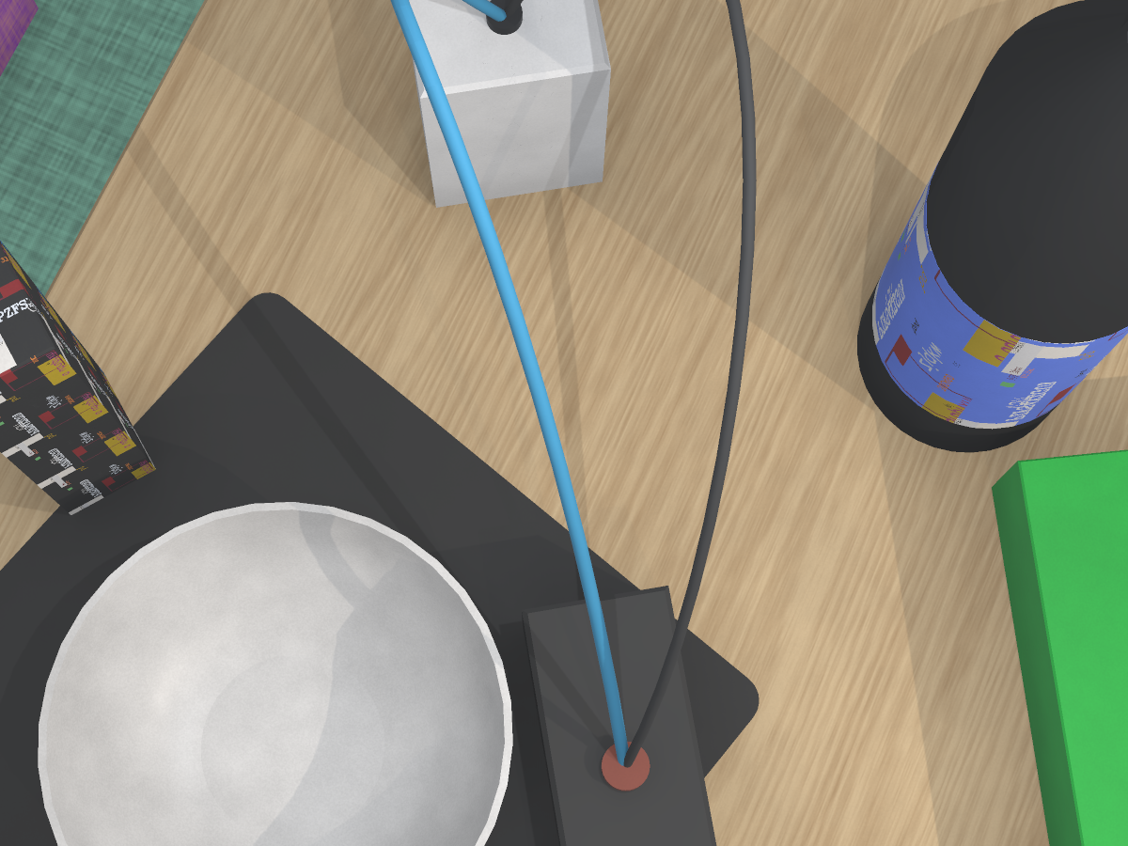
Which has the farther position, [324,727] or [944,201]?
[324,727]

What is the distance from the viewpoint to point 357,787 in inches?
30.60

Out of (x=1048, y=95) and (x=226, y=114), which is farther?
(x=226, y=114)

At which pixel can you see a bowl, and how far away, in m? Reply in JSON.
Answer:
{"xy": [276, 693], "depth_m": 0.786}

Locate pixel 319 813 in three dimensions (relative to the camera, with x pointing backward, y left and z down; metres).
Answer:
(-0.775, 0.095, 0.152)

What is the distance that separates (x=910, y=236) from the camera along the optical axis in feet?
2.325

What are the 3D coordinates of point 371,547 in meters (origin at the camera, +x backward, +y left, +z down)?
(-0.763, 0.074, 0.048)

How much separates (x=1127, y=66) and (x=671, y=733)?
31.4 cm

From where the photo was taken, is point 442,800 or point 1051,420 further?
point 1051,420

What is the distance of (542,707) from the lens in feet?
2.450

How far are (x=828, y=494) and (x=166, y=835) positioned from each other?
0.294 meters

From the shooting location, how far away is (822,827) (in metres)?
0.779

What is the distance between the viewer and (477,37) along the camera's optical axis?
735mm

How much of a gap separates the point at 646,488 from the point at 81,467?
0.736ft

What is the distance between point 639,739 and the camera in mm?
709

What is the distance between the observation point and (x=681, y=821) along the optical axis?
0.737m

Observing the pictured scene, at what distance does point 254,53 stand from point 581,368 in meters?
0.200

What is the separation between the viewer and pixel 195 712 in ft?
2.569
